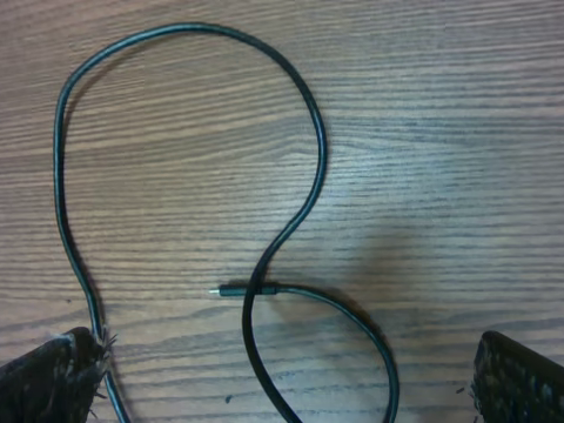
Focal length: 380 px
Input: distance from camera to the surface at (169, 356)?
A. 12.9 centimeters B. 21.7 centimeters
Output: B.
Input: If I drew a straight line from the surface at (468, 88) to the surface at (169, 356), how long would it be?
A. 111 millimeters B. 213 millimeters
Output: B.
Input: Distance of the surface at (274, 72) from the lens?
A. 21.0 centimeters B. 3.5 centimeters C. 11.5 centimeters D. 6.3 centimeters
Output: A.
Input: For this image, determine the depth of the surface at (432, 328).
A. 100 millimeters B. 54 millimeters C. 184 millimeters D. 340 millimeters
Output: C.
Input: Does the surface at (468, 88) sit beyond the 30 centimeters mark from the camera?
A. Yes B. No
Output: B.
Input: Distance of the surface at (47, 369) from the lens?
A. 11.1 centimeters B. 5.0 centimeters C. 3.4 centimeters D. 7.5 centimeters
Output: D.
